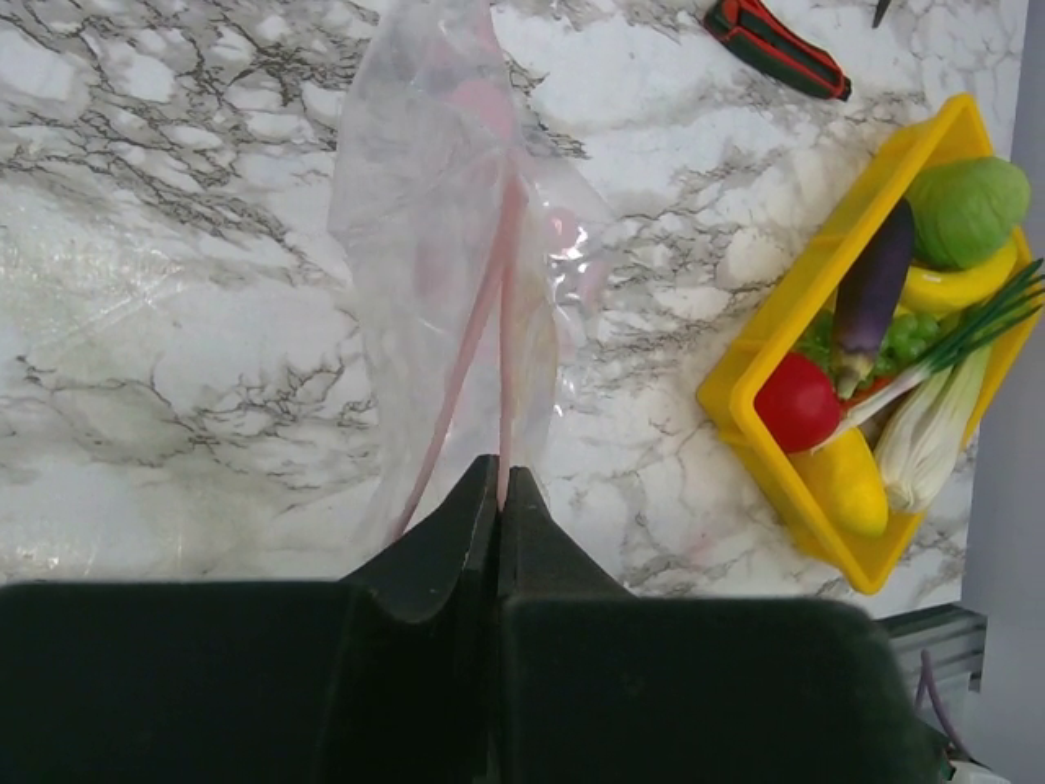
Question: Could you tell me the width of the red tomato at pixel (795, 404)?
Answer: 52mm.

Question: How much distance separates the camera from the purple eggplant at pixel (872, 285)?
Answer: 494mm.

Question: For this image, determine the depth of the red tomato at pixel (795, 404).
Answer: 448mm.

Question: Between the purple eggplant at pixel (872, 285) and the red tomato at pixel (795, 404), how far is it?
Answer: 130mm.

